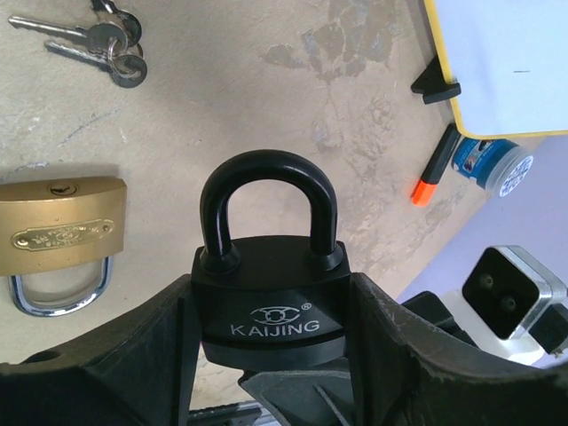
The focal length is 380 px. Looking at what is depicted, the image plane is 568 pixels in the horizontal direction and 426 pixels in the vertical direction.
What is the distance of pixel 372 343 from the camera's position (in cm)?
10.0

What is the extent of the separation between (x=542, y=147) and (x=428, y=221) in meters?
0.325

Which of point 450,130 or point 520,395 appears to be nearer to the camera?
point 520,395

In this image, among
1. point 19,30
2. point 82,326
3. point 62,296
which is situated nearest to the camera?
point 19,30

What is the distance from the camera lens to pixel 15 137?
18.3 centimetres

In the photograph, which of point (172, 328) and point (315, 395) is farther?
point (315, 395)

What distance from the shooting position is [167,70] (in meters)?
0.205

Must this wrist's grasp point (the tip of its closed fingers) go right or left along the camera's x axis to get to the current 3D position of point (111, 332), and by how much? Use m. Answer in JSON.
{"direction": "left", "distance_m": 0.037}

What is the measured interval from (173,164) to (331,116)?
130 mm

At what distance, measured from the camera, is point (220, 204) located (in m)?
0.110

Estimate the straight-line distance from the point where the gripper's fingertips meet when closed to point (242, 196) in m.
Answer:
0.157

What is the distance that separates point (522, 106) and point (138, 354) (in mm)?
368

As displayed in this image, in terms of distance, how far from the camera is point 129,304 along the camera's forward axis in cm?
29.9

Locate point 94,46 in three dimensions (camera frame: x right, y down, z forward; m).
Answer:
(-0.087, -0.076, 0.177)

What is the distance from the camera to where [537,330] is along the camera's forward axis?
20.2 cm

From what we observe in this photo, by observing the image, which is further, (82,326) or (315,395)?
(82,326)

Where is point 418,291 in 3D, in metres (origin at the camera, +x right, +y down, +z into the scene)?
(0.258, 0.151, 0.721)

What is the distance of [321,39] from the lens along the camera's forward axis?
0.250 meters

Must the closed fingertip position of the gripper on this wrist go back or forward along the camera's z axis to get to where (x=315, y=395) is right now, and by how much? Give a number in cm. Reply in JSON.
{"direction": "forward", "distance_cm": 2.5}

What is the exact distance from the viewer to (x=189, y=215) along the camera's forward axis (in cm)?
27.7

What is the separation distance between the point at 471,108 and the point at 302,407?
0.306 m

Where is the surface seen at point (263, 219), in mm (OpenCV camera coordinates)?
(-18, 6, 331)

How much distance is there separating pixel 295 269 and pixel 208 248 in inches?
1.13

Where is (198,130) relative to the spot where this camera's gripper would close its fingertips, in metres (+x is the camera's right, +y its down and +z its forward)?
(-0.050, -0.077, 0.091)

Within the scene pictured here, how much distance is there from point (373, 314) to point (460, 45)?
0.258 meters

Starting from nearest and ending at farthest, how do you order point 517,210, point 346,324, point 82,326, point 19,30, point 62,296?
point 346,324 < point 19,30 < point 62,296 < point 82,326 < point 517,210

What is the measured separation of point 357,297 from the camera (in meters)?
0.121
